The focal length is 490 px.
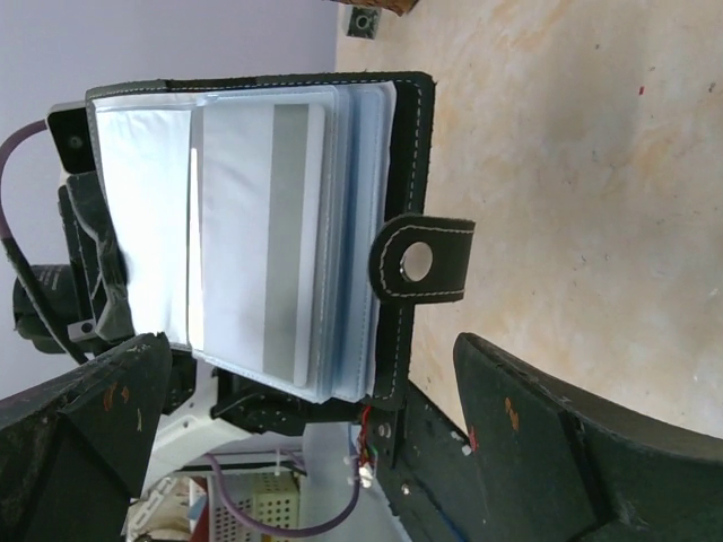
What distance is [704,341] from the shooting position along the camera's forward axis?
17.9 centimetres

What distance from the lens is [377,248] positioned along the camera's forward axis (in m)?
0.133

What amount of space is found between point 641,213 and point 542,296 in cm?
7.0

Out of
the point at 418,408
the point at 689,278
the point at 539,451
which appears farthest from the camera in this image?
the point at 418,408

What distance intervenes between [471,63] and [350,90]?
22.9 centimetres

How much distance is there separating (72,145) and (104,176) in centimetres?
13.0

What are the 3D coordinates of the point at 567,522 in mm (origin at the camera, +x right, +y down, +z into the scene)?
(35, 42, 84)

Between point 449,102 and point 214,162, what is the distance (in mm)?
249

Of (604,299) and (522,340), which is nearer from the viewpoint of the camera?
(604,299)

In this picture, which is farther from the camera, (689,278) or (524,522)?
(689,278)

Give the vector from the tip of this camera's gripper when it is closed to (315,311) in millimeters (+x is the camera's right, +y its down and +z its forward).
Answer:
(2, -9, 2)

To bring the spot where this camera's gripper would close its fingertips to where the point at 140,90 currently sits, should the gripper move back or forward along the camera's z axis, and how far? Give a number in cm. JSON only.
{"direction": "forward", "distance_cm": 3.0}

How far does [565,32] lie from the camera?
24.9cm

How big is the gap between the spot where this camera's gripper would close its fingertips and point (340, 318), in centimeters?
1.3

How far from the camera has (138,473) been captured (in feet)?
0.384

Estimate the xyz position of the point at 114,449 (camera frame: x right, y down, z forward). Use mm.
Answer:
(-55, 40, 103)

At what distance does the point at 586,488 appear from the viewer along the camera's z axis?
0.078 meters

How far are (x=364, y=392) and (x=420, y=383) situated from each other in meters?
0.259

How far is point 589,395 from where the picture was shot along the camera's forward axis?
0.100m

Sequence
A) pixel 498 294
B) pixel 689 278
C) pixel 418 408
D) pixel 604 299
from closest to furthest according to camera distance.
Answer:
1. pixel 689 278
2. pixel 604 299
3. pixel 498 294
4. pixel 418 408

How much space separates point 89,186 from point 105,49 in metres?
0.500

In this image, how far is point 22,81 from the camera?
2.040 feet

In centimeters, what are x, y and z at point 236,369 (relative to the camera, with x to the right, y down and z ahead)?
(-4.5, 3.5, 17.2)

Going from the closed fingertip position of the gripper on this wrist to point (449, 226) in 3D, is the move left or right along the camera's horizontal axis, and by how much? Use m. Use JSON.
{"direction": "right", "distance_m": 0.040}

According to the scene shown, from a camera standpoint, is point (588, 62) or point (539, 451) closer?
point (539, 451)

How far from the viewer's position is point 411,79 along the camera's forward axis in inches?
5.38

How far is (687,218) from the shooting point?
186 mm
